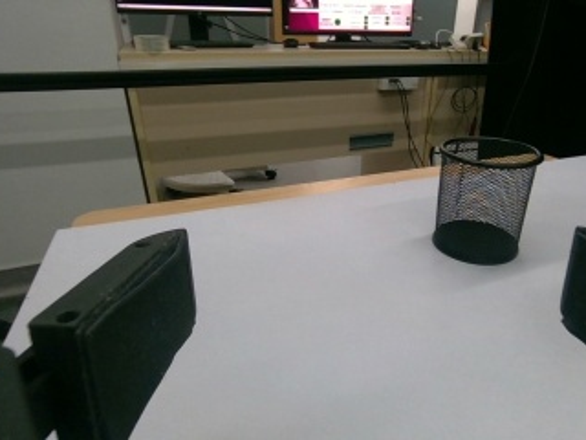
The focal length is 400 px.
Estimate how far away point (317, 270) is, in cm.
35.5
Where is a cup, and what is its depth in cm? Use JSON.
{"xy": [488, 164], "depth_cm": 32.5}
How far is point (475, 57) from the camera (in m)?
1.668
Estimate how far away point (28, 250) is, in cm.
133.9
